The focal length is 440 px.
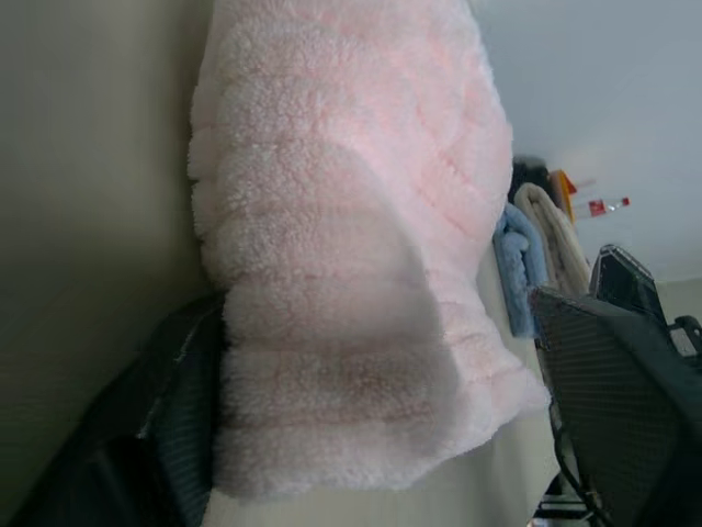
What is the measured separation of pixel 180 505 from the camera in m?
0.06

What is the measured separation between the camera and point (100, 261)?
0.252 feet

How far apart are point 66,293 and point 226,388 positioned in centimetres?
3.1

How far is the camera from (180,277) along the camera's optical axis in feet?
0.29

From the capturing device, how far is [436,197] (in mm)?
119

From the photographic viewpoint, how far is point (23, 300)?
0.07m

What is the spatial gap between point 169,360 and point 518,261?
0.45 metres

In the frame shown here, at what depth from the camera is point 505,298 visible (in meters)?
0.47

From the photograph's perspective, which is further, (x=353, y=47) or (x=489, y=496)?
(x=489, y=496)

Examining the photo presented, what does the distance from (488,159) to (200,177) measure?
0.09 m

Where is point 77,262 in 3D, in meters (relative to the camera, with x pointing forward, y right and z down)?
(0.074, -0.047, 0.000)

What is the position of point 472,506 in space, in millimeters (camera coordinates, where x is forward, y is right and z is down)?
(228, 65, 129)

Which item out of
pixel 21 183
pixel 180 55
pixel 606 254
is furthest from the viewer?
pixel 606 254

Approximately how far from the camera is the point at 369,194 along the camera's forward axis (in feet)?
0.28

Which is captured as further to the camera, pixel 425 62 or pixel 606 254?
pixel 606 254

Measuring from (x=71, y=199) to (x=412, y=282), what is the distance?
6.4 cm

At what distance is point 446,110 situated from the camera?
0.12 m

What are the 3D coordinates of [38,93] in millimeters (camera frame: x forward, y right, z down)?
(74, -54, -30)

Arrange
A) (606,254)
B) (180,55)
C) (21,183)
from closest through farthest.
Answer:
(21,183) < (180,55) < (606,254)

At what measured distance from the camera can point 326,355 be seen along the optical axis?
0.07m

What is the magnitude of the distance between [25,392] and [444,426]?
0.06 m

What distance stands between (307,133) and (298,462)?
0.189 feet

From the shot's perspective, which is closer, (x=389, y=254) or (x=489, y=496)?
(x=389, y=254)
